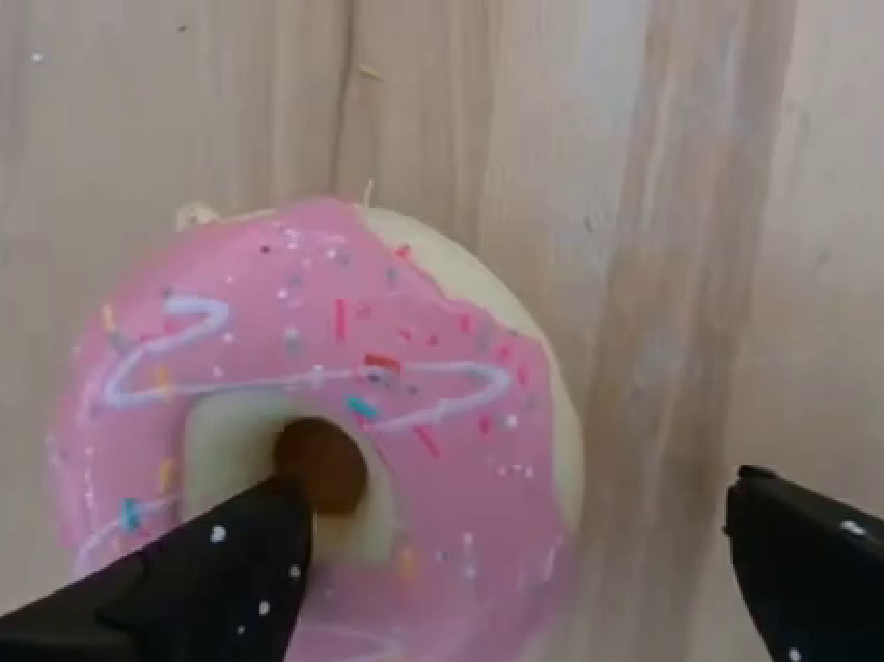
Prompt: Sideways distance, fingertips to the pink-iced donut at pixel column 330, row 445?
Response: Roughly 3.0 cm left for the pink-iced donut at pixel column 330, row 445.

